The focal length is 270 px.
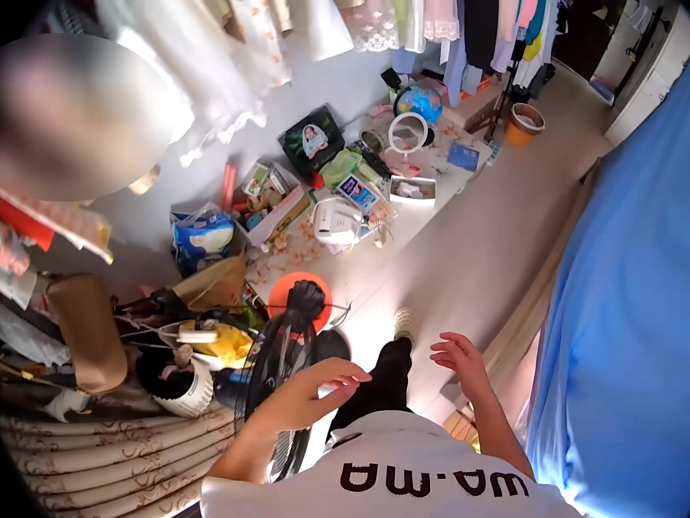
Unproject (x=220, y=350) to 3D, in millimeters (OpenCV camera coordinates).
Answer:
(-352, 250, 651)

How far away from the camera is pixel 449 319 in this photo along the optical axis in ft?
4.002

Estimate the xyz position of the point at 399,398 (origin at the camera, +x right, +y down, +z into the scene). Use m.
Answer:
(0.148, 0.395, 0.670)

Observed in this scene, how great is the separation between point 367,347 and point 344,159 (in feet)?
2.684

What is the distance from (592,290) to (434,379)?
2.752 ft

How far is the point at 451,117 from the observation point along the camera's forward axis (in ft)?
3.736

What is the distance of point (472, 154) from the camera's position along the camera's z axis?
1.024 m

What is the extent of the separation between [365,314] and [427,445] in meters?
0.865

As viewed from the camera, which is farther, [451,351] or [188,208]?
[188,208]

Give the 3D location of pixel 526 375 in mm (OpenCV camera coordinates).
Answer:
(503, 329, 564)

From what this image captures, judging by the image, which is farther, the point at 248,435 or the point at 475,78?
the point at 475,78

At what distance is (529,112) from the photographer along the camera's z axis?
4.030 feet

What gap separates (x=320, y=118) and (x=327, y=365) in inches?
38.28

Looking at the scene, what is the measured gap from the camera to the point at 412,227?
3.224ft

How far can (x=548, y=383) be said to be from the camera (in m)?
0.421

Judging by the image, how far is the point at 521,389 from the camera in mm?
548

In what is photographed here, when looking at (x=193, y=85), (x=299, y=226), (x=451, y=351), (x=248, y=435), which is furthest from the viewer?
(x=299, y=226)

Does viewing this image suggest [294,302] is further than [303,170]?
No

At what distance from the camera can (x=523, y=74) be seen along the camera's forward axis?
0.931m

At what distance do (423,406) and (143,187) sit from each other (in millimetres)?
1294

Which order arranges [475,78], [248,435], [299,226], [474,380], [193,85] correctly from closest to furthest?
[193,85] → [248,435] → [474,380] → [475,78] → [299,226]

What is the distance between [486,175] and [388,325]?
3.662ft

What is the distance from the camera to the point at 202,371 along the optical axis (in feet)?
2.155
